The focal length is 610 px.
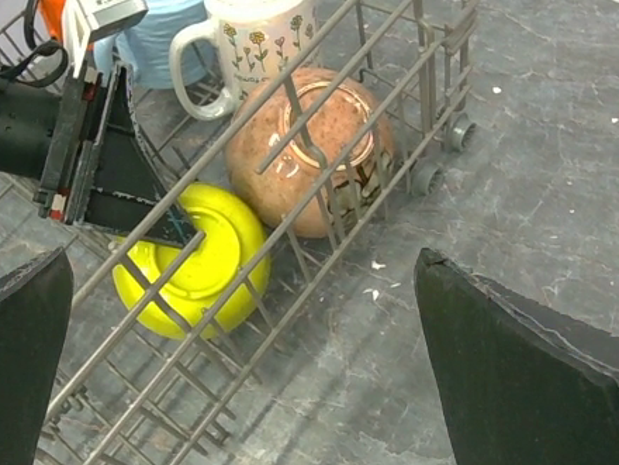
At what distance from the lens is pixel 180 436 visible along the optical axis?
0.391 metres

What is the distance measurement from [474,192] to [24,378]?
1.467ft

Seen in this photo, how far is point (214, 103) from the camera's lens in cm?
52.7

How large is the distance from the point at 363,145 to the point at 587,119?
22.7 centimetres

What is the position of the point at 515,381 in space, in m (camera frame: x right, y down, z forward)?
(0.032, 0.023, 0.100)

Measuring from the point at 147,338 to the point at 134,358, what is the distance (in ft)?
0.061

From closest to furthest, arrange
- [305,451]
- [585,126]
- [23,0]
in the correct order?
[305,451], [585,126], [23,0]

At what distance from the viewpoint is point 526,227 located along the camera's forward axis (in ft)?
1.613

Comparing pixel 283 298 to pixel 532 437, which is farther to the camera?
pixel 283 298

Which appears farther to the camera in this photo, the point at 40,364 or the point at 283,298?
the point at 283,298

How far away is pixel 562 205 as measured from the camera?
49.5 centimetres

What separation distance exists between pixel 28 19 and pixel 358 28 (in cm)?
33.8

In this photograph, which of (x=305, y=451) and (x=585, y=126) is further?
(x=585, y=126)

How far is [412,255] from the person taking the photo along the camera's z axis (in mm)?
497

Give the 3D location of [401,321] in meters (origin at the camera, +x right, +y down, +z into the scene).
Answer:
(0.068, 0.067, 0.472)

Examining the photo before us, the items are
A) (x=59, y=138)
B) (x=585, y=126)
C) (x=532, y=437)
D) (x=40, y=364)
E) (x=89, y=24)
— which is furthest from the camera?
(x=585, y=126)

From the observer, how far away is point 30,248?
572 millimetres

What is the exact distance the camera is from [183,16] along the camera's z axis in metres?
0.522

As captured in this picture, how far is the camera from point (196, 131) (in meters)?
0.607

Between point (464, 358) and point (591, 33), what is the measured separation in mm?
548

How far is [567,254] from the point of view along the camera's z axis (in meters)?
0.475

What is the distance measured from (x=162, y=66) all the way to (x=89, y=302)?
22.6 centimetres

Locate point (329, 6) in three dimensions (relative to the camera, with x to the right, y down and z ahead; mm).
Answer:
(22, -249, 660)
